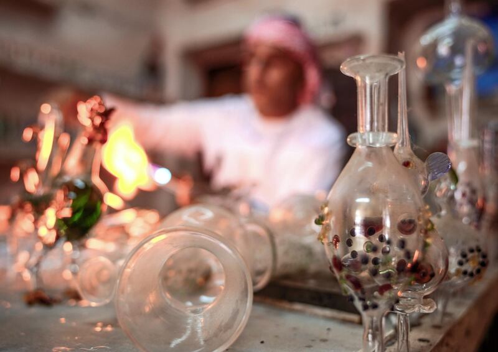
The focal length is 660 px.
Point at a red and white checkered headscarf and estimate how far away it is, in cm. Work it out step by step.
Location: (292, 45)
Edges: (263, 18), (320, 84)
Apparent size = sqrt((320 - 263)**2 + (84 - 18)**2) = 87 px
Actual size ~ 25.8 cm
Distance = focal length * actual size / apparent size = 660 * 25.8 / 87 = 195.7 cm
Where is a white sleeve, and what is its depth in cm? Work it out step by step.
Location: (164, 122)
Edges: (104, 102), (203, 131)
Apparent size = sqrt((203 - 104)**2 + (131 - 102)**2) = 103 px
Actual size ~ 35.5 cm
Distance = focal length * actual size / apparent size = 660 * 35.5 / 103 = 227.5 cm
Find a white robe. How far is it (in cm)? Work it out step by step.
Location: (244, 143)
Edges: (106, 104), (341, 165)
Apparent size = sqrt((341 - 106)**2 + (165 - 104)**2) = 243 px
Actual size ~ 77.8 cm
Distance = focal length * actual size / apparent size = 660 * 77.8 / 243 = 211.3 cm
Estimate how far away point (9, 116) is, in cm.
243.7
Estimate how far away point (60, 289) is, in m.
1.20
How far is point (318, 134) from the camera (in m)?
2.09
